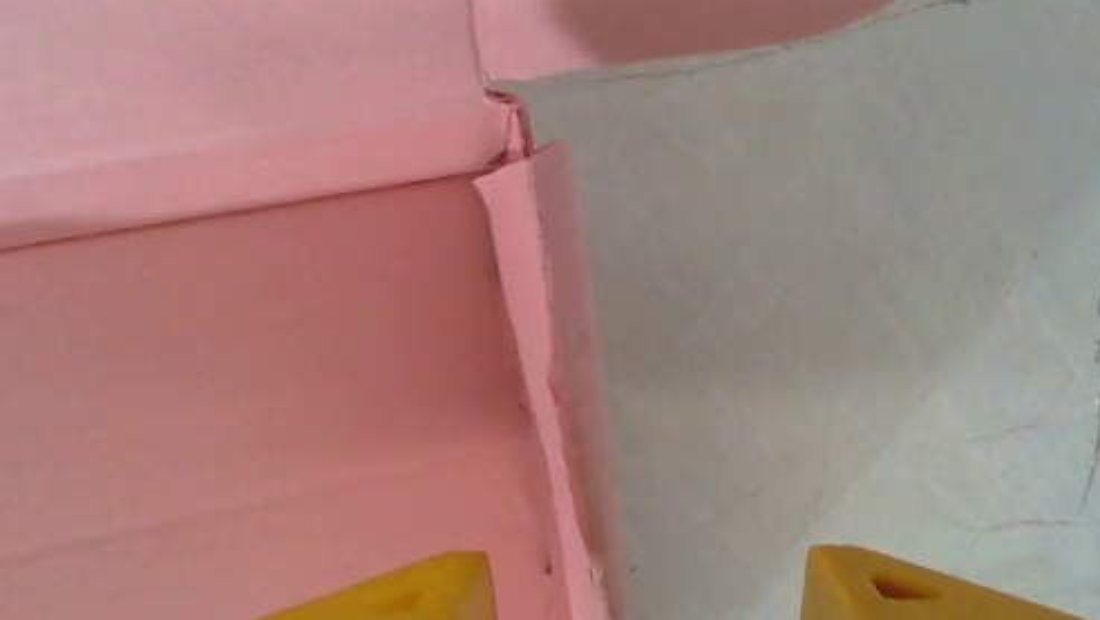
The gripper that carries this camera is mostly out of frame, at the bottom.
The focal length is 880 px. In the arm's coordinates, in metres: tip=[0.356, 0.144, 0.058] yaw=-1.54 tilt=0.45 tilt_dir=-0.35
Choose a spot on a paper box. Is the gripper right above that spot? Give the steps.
Paper box: at (264, 354)
Going straight down, the gripper lands at: (605, 502)
Offset right in the image: about -0.048 m
Offset up in the image: about 0.021 m
Image right, in the arm's axes = (cos(yaw), sin(yaw)) = (cos(-1.54), sin(-1.54)) = (0.031, -1.000)
Image up, in the arm's axes = (-sin(yaw), cos(yaw)) = (1.000, 0.031)
Move = offset right * image right + offset up * image up = -0.048 * (0.031, -1.000) + 0.021 * (1.000, 0.031) = (0.020, 0.049) m
Goal = tip + move = (0.356, 0.144) + (0.020, 0.049) = (0.376, 0.193) m
Distance to move = sqrt(0.020^2 + 0.049^2) = 0.053 m
Lined up (within 0.02 m)? 0.053 >= 0.02, so no
